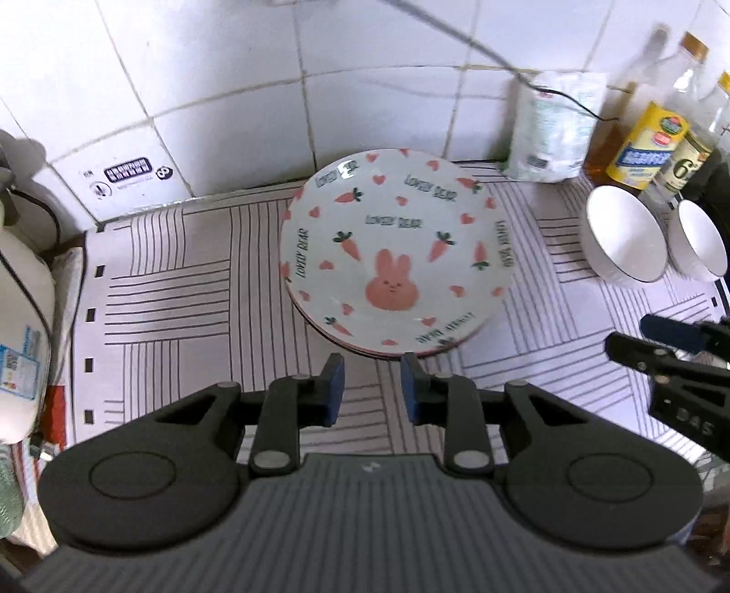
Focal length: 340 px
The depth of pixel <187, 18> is 166 millimeters.
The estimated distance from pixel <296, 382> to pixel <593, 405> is 278 millimeters.
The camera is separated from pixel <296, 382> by 98 millimeters.
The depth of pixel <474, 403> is 83 millimeters.
